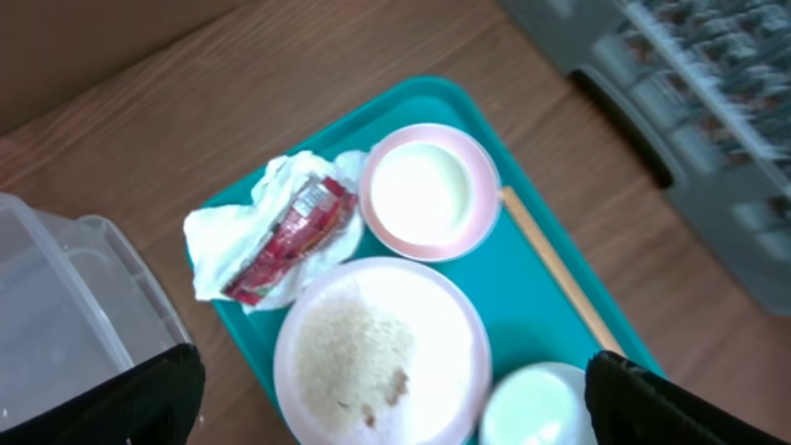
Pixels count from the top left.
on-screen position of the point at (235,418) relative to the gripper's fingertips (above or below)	below
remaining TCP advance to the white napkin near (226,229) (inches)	9.6
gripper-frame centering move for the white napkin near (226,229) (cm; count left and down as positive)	[15.1, 8.7]
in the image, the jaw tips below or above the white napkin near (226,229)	below
